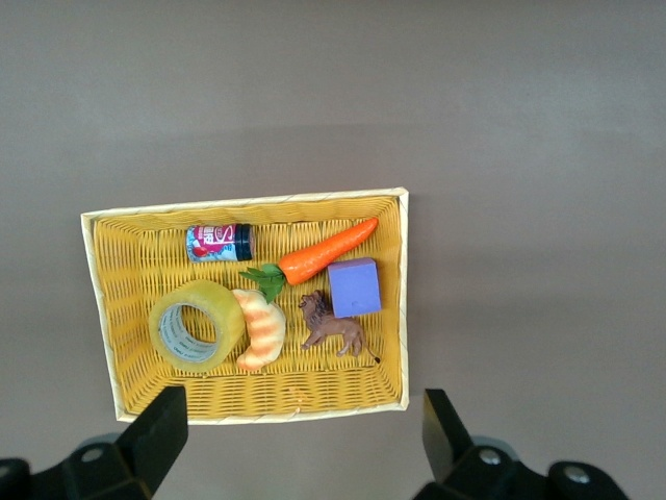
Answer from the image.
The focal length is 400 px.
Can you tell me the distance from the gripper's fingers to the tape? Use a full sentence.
The straight-line distance between the gripper tips and the tape is 410 millimetres.
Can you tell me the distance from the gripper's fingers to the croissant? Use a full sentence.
The straight-line distance between the gripper tips and the croissant is 376 millimetres.
